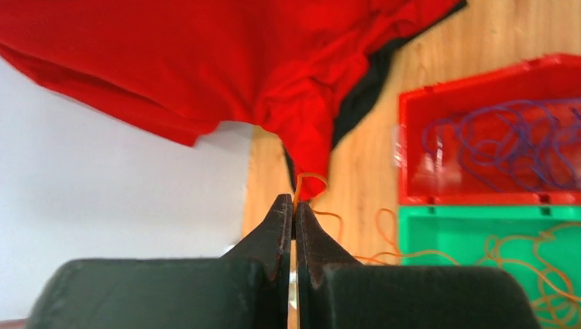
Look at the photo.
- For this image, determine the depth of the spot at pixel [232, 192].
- Estimated at 626 mm.
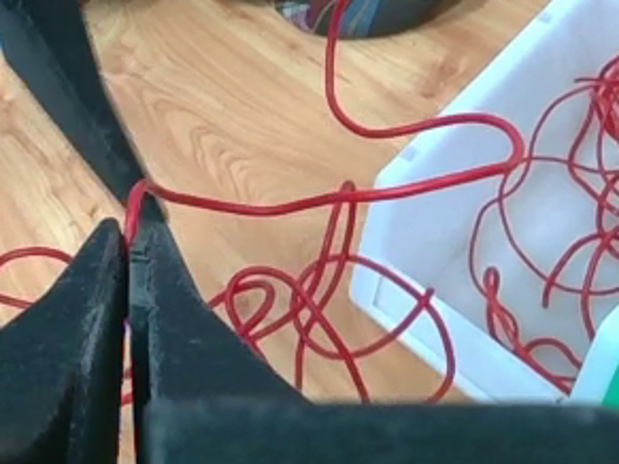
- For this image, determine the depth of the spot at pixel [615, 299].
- Estimated at 420 mm.
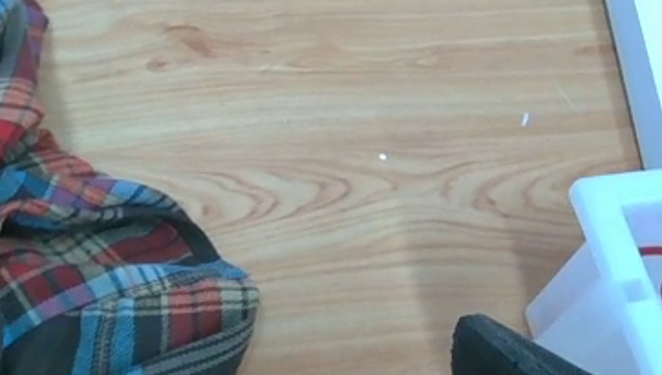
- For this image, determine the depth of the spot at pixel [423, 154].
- Estimated at 326 mm.
